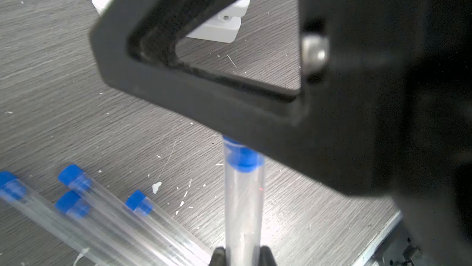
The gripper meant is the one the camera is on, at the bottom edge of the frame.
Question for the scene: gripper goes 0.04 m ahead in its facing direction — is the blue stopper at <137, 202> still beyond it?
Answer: yep
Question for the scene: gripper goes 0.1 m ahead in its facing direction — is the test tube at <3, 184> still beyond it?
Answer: nope
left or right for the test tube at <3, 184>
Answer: left
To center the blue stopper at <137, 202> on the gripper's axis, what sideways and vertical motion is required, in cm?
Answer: left 9 / down 3
